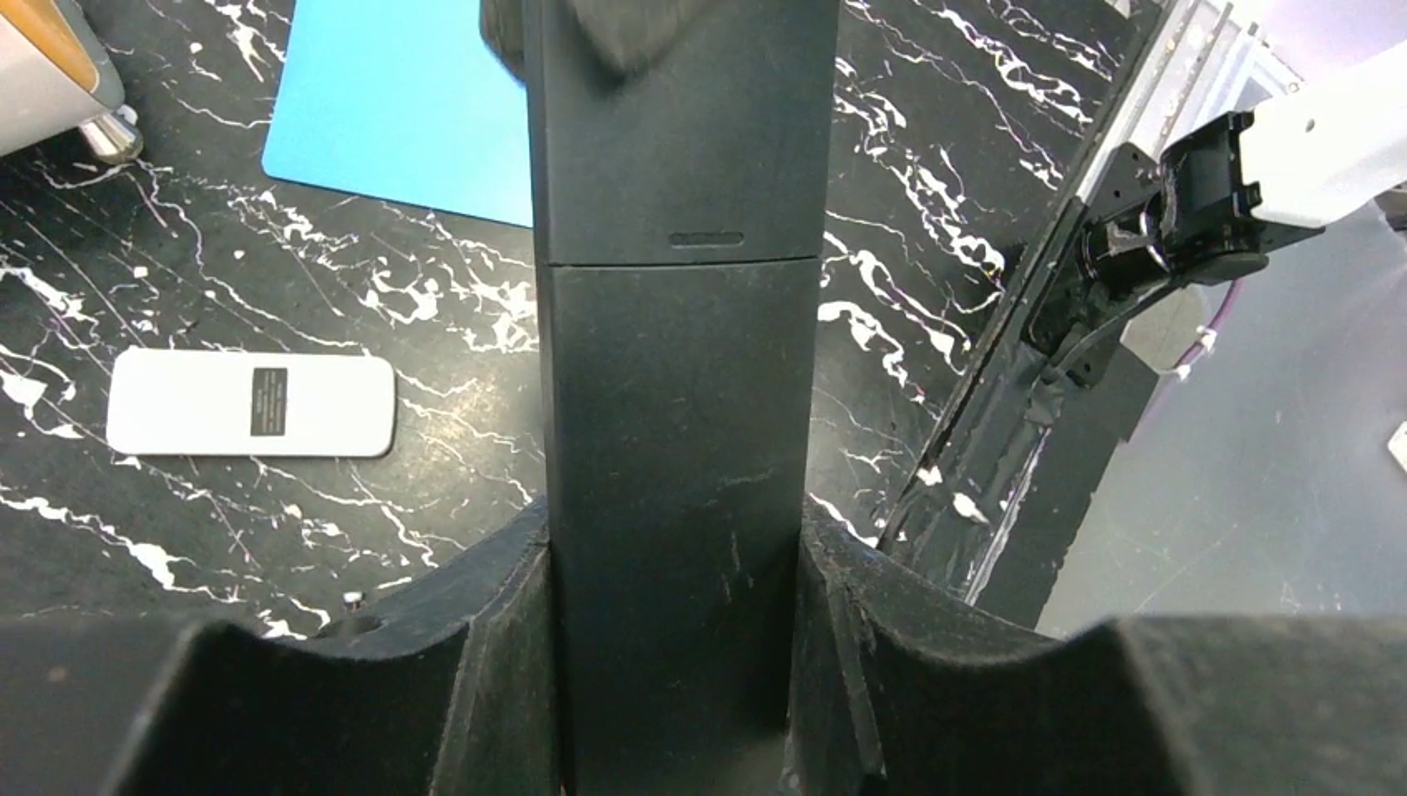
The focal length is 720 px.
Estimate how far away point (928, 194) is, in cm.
51.7
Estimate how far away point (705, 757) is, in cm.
12.3
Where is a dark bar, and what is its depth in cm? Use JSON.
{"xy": [681, 150], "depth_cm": 9.3}
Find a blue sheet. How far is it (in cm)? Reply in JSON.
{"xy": [397, 128], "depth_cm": 42.5}
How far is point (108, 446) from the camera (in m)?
0.37
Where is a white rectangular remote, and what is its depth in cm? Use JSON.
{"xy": [198, 402], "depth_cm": 36.5}
